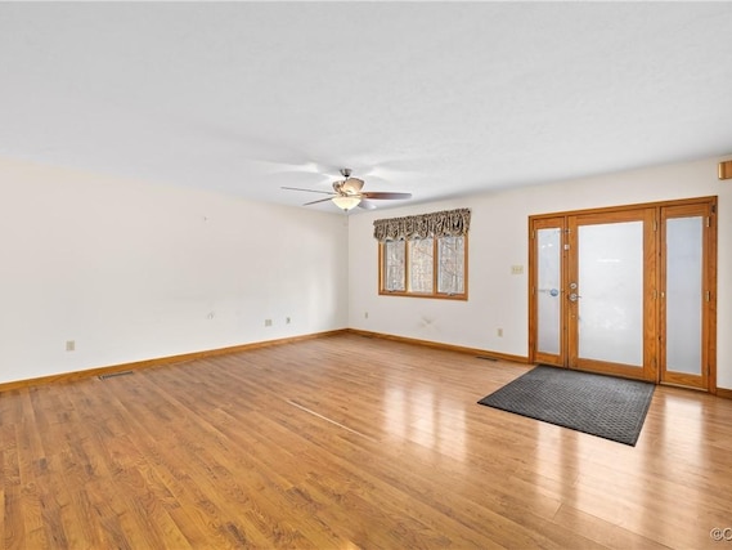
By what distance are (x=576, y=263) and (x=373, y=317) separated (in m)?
3.77

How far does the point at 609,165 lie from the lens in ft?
12.8

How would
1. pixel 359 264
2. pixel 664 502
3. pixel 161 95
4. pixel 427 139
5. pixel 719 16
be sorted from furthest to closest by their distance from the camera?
pixel 359 264 > pixel 427 139 > pixel 161 95 > pixel 664 502 > pixel 719 16

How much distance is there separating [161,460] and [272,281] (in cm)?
401

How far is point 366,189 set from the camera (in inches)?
200

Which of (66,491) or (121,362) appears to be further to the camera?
(121,362)

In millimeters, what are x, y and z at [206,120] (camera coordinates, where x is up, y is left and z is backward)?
(1235, 1270, -2891)

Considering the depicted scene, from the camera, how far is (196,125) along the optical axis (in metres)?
3.00

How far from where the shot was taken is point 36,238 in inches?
166

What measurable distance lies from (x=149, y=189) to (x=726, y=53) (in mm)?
5855

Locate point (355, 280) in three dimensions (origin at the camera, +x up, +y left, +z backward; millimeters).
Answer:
(-108, 203, -7440)

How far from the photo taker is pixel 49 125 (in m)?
3.06

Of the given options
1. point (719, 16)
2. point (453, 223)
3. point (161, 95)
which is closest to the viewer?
point (719, 16)

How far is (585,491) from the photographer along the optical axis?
204cm

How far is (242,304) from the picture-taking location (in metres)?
5.95

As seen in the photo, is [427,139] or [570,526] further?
[427,139]

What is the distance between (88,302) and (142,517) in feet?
11.7

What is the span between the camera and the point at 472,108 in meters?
2.61

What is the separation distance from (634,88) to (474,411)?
2.78 m

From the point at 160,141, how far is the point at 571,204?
476 cm

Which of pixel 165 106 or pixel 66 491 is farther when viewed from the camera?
pixel 165 106

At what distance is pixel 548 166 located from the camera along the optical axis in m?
3.96

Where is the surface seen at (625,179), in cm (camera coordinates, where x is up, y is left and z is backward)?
(114, -311, -413)
